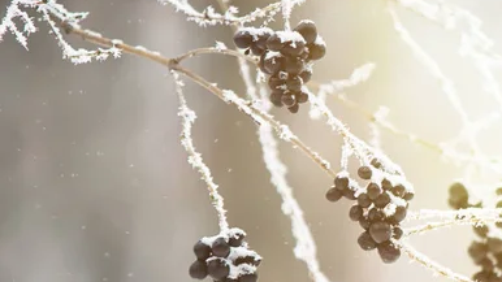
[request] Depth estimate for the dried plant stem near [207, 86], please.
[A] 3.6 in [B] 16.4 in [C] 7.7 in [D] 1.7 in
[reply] B
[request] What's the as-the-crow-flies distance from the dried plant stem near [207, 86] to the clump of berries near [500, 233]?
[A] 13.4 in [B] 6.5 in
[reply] B
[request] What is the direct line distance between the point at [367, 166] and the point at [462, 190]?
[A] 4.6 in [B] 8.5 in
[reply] A
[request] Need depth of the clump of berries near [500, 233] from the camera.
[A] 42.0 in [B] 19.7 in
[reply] B
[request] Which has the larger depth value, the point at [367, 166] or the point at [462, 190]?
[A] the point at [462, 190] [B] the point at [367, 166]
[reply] A
